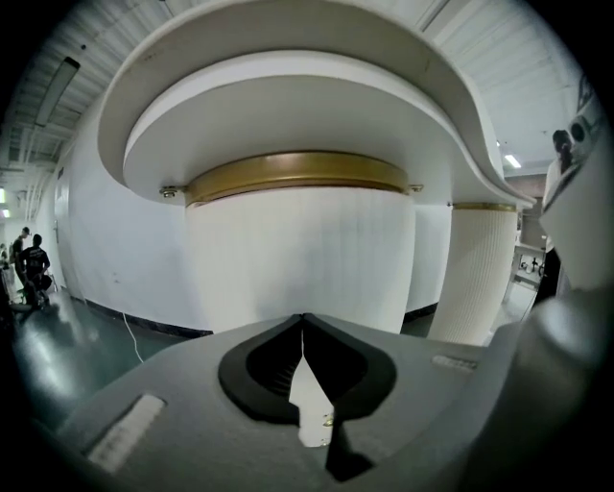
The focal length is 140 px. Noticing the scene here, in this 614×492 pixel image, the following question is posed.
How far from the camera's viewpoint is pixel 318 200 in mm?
105

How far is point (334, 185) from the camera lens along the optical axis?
0.350 feet

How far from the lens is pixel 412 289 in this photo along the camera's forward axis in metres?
0.762

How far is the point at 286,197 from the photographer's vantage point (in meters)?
0.103

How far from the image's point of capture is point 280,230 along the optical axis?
10.6cm

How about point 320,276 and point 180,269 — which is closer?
point 320,276

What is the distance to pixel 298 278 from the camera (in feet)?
0.366

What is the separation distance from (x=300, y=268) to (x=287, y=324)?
0.042 meters

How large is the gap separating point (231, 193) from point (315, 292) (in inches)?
4.08

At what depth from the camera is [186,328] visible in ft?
2.262

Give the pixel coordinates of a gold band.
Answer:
(297,173)

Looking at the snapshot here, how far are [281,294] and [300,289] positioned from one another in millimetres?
16

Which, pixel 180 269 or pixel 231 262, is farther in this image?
pixel 180 269

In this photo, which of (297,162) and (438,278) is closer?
(297,162)

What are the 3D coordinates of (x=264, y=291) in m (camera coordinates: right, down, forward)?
(-0.033, 0.039, 0.112)

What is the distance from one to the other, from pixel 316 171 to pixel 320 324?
0.108 m

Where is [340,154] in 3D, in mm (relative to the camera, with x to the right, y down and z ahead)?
(27, -70, 101)

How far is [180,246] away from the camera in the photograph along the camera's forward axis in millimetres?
611
